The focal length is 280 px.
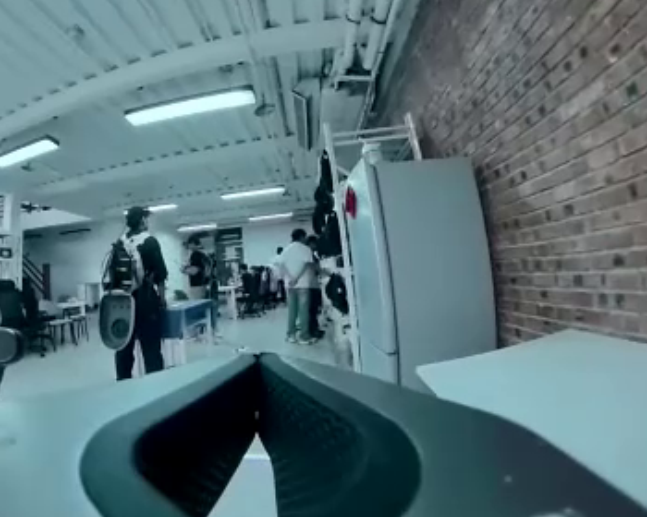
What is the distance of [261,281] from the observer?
466.8cm

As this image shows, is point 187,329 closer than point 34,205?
Yes

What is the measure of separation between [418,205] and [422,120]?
0.933 meters

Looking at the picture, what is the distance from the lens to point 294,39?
1730 millimetres

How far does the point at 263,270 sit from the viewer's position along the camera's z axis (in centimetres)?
461.9

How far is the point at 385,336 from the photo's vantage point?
1.195 metres

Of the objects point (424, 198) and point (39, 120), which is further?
point (39, 120)

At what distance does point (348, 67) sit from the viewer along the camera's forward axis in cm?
189.4

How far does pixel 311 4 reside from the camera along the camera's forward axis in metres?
1.565

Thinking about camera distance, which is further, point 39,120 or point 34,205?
point 34,205

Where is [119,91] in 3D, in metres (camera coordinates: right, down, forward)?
(-1.713, -1.432, 1.706)

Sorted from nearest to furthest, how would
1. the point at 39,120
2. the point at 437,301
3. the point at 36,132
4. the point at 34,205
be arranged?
1. the point at 437,301
2. the point at 39,120
3. the point at 36,132
4. the point at 34,205

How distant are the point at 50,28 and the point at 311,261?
12.335ft

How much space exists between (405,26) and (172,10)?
5.480ft

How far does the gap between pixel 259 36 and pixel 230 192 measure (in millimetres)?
2690

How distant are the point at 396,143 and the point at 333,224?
2.454 ft

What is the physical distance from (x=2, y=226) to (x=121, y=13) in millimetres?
4229

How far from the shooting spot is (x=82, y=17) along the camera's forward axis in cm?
103.6

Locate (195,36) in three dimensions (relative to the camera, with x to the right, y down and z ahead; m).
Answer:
(-0.932, -1.739, 1.596)

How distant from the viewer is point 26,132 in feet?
6.257

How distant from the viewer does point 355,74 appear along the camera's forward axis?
2.017 meters

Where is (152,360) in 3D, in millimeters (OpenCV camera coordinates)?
(-1378, 909, 2009)

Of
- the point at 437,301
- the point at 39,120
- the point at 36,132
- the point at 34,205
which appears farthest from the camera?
the point at 34,205
